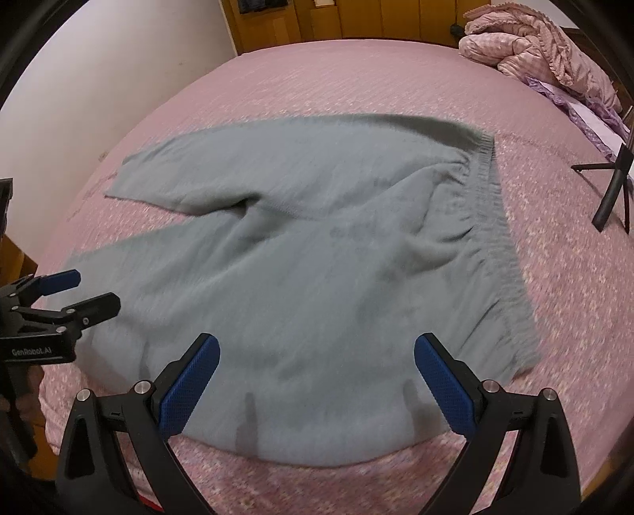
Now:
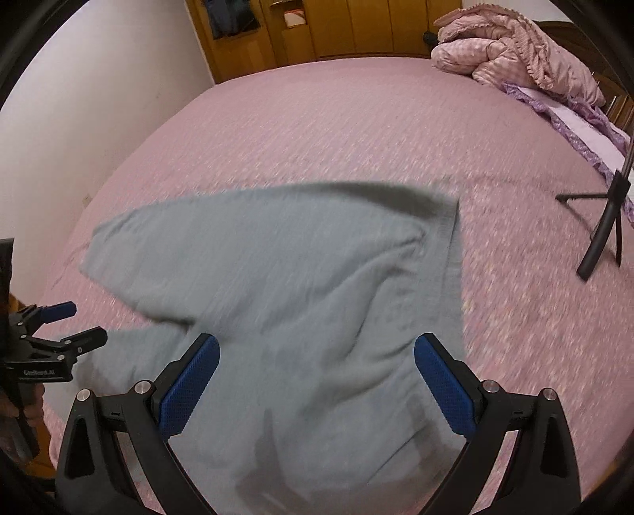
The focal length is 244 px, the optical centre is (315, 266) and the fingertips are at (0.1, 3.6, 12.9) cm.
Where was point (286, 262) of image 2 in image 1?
[350, 162]
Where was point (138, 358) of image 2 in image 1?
[173, 253]
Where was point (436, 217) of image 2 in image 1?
[476, 150]
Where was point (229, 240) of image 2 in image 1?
[288, 148]
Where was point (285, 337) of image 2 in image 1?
[356, 214]
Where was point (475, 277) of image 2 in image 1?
[512, 197]
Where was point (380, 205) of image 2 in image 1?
[428, 136]
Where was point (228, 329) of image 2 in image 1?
[295, 206]
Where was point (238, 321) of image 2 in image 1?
[305, 201]
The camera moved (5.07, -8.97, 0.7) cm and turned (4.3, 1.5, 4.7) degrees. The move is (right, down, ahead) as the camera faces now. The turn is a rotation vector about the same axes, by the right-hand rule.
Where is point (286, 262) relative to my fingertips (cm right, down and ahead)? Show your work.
Same point in image 1: (350, 162)
Lens distortion: too large to triangulate
Depth by eye ≈ 24.4 cm
Right of the camera = (x − centre x) × depth / focal length = (286 − 315) × 24.4 / 244 = -2.9 cm
Down from the camera = (y − centre y) × depth / focal length = (262 − 266) × 24.4 / 244 = -0.4 cm
From the fingertips = (right, down, depth) − fingertips = (-2.9, -0.4, 24.4) − (0.1, 3.6, 12.9) = (-3.0, -4.0, 11.5) cm
Between the fingers? no
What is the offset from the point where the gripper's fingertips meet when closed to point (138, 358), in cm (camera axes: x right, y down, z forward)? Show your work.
Same point in image 1: (173, 253)
Lens distortion: too large to triangulate
Depth by eye ≈ 20.1 cm
Right of the camera ≈ -19.5 cm
Down from the camera ≈ 10.1 cm
From the fingertips = (right, down, depth) − fingertips = (-19.5, 10.1, 20.1) − (0.1, 3.6, 12.9) = (-19.6, 6.5, 7.2) cm
Between the fingers? no
